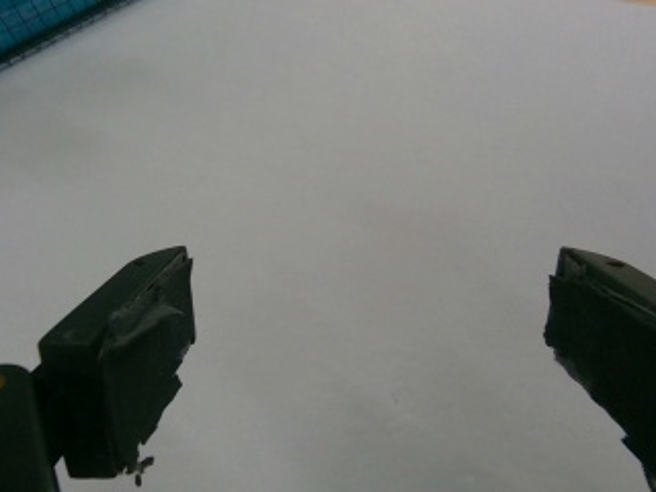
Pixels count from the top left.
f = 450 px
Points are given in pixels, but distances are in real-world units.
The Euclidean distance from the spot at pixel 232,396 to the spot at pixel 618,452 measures fourteen centimetres.
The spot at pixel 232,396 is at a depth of seventeen centimetres.
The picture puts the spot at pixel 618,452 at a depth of fifteen centimetres.
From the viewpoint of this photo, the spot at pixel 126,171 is twenty-six centimetres away.
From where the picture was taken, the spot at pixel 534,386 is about seventeen centimetres away.
